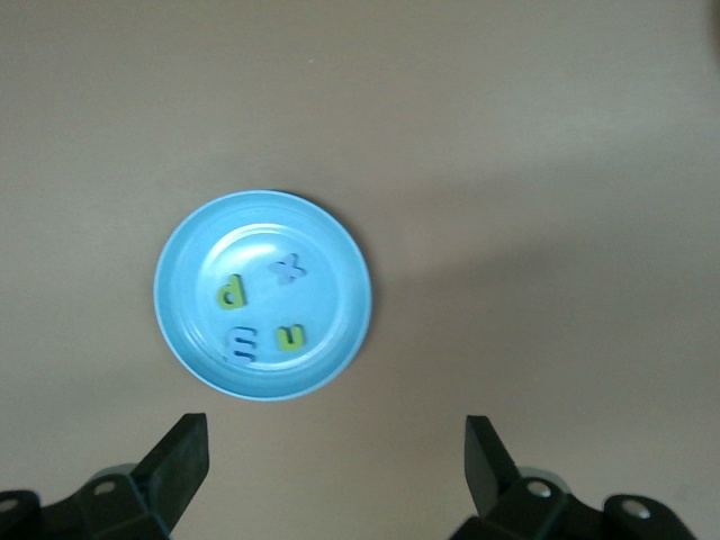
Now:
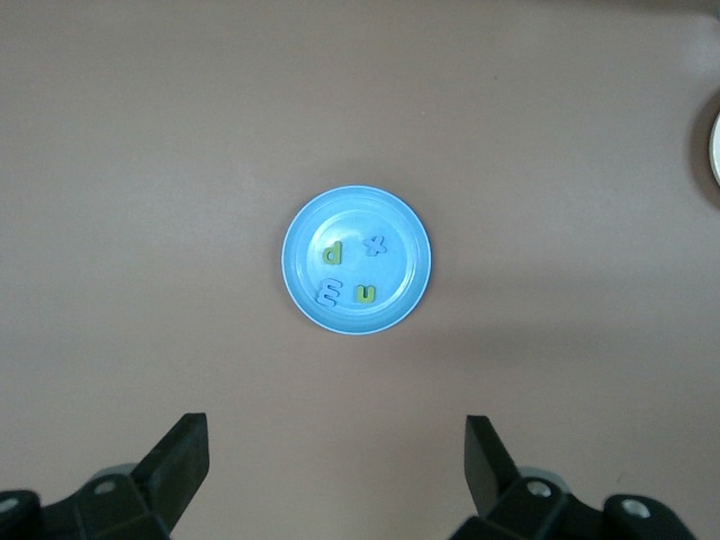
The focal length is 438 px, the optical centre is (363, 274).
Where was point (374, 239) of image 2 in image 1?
[283, 261]
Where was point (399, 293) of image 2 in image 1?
[337, 325]
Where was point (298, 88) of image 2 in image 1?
[119, 63]
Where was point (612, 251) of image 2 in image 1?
[623, 202]
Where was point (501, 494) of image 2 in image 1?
on the gripper
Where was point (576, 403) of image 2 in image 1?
[607, 414]
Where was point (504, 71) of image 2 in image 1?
out of view
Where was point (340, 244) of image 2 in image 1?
[238, 278]
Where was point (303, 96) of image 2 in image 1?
[129, 74]
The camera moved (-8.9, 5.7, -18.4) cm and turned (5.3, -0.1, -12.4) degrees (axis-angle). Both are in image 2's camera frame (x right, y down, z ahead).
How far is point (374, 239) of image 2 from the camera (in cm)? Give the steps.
Match in image 1: (283, 261)
Lens distortion: small
Corrected for the turn = (283, 261) rotated by (-5.3, 0.1, 12.4) degrees = (284, 284)
Disparity in x = 284 − 374 = -90 px
Pixels from centre = 284 − 363 = -79 px
Depth = (focal length × move right − pixels from centre × move ahead) ÷ disparity = (438 × (-8.9) − (-79) × (-18.4)) ÷ (-90) = (-3898.2 − 1453.6) ÷ (-90) = -5351.8 ÷ (-90) = 59.5 cm
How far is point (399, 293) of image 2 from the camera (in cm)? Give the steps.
Match in image 1: (337, 325)
Lens distortion: small
Corrected for the turn = (337, 325) rotated by (-5.3, 0.1, 12.4) degrees = (322, 359)
Disparity in x = 322 − 399 = -77 px
Pixels from centre = 322 − 363 = -41 px
Depth = (focal length × move right − pixels from centre × move ahead) ÷ disparity = (438 × (-8.9) − (-41) × (-18.4)) ÷ (-77) = (-3898.2 − 754.4) ÷ (-77) = -4652.6 ÷ (-77) = 60.4 cm
